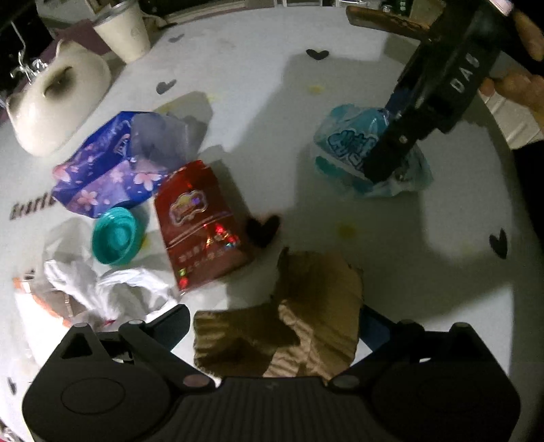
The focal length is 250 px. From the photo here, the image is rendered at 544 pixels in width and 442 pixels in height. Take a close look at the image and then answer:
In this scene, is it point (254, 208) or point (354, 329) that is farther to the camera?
point (254, 208)

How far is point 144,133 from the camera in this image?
14.5cm

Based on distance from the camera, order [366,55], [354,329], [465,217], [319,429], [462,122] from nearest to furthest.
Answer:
1. [319,429]
2. [354,329]
3. [465,217]
4. [462,122]
5. [366,55]

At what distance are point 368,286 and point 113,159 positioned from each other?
0.208m

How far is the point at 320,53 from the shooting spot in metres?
0.233

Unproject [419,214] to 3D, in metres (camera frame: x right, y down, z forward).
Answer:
(0.115, -0.027, 0.174)

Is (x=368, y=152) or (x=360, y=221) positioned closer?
(x=368, y=152)

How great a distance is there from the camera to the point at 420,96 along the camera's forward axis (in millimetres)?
81

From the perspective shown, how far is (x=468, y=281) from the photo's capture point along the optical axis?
0.515 ft

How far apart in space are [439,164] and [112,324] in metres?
0.292

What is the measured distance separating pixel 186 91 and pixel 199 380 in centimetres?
28.0

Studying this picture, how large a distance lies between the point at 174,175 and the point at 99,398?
153mm

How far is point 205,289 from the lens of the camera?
0.173 meters

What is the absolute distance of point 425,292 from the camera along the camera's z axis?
159 millimetres

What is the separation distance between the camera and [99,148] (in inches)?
5.66

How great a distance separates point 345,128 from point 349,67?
162 mm

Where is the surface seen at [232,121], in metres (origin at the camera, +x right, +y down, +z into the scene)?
(-0.036, -0.117, 0.211)

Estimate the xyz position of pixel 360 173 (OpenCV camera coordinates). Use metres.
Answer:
(0.055, -0.047, 0.148)

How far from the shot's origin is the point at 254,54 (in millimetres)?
240

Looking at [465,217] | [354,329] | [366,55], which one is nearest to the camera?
[354,329]

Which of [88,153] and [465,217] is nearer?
[88,153]

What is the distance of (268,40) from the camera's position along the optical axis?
248 mm

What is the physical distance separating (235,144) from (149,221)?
97 mm
